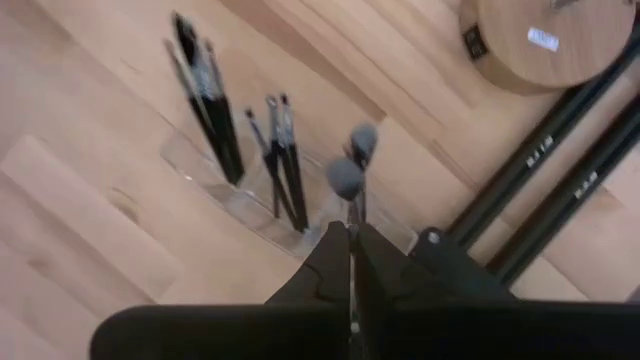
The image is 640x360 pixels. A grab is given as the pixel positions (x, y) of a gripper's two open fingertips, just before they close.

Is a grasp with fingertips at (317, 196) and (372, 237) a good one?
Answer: No

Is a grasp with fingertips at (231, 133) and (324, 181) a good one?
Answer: No

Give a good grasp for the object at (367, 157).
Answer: [[321, 142], [373, 178]]

